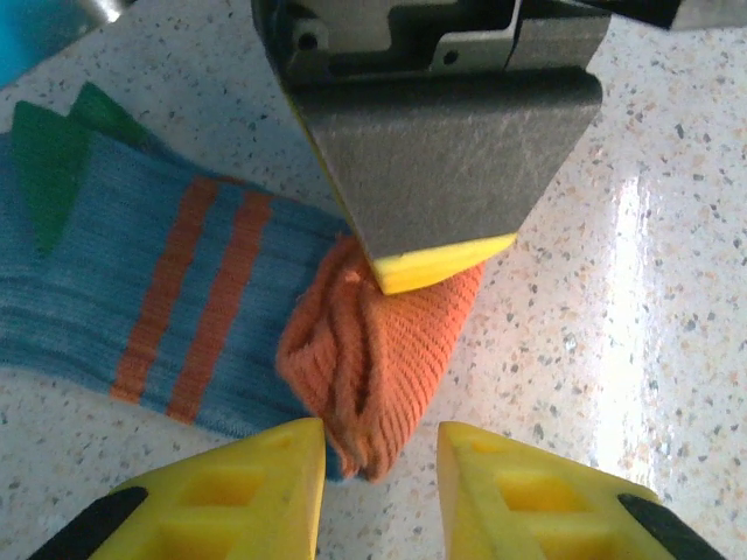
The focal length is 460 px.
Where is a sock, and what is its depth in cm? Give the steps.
Position in the image: (364, 355)
Endpoints: (294, 311), (438, 383)
Size in pixels = √((438 - 294)² + (383 - 311)²) = 161 px
True size ≈ 4.5 cm
Distance from the camera = focal length × true size / size in pixels = 460 × 4.5 / 161 = 12.9 cm
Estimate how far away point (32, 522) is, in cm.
14.4
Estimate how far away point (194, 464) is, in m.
0.071
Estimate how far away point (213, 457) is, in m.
0.073
